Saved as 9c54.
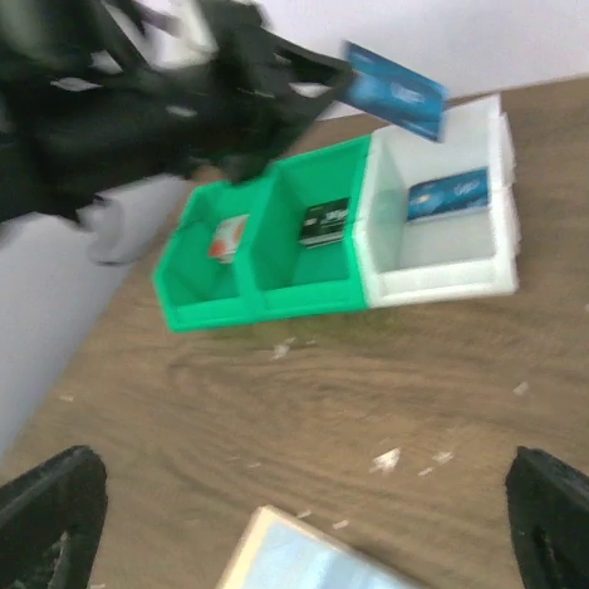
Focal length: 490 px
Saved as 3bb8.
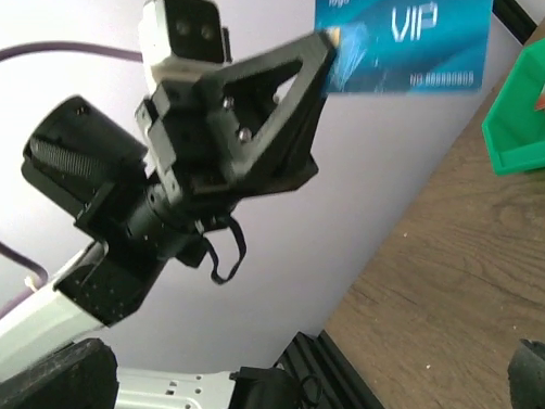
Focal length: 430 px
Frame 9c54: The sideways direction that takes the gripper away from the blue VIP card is left.
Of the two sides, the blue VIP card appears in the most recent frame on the right.
